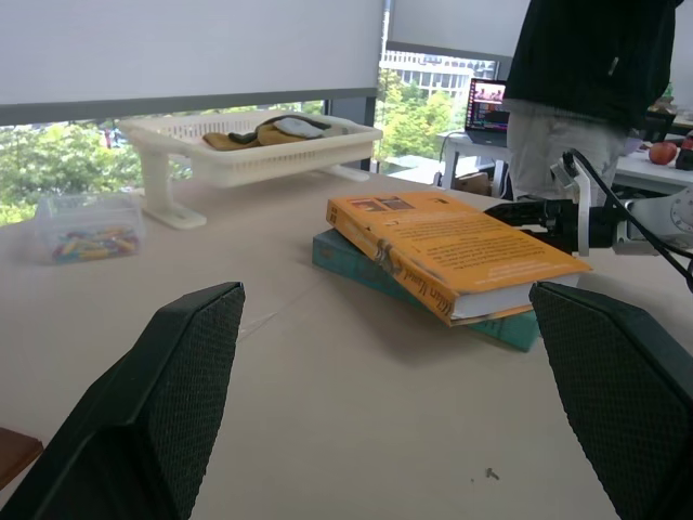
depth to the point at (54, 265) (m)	0.414
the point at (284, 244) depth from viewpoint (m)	0.498
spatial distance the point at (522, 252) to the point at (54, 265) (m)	0.443
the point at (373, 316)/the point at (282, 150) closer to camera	point at (373, 316)
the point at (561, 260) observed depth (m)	0.373
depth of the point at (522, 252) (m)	0.379
